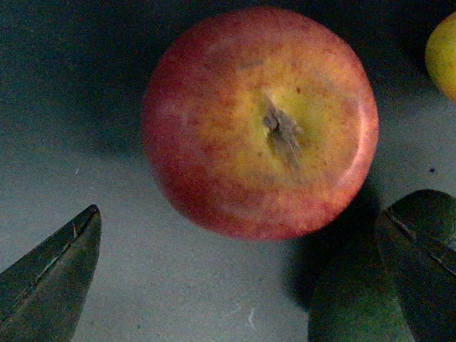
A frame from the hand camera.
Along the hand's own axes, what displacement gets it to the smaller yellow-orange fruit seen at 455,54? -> 8.7 cm to the right / 3.6 cm up / 5.4 cm forward.
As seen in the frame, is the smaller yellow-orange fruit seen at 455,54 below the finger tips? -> No.
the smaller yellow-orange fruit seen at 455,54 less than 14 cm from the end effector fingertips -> Yes.
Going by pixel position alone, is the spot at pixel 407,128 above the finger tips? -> Yes.
